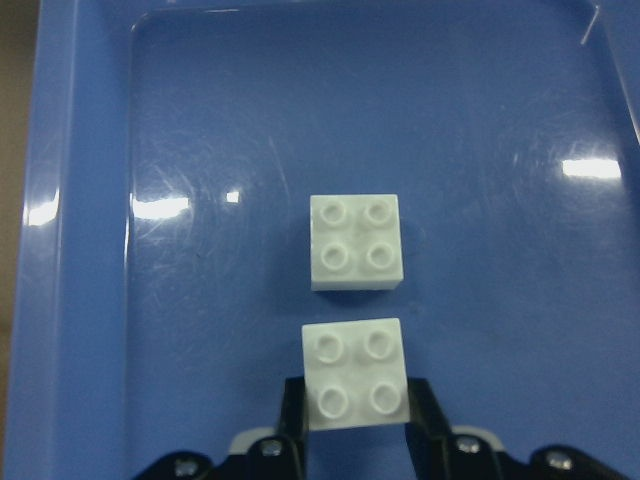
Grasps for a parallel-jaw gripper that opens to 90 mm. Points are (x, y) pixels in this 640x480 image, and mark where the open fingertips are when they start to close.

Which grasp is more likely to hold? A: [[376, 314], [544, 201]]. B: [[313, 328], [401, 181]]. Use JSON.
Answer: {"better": "B", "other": "slips"}

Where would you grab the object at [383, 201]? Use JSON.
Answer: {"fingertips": [[283, 248], [422, 247]]}

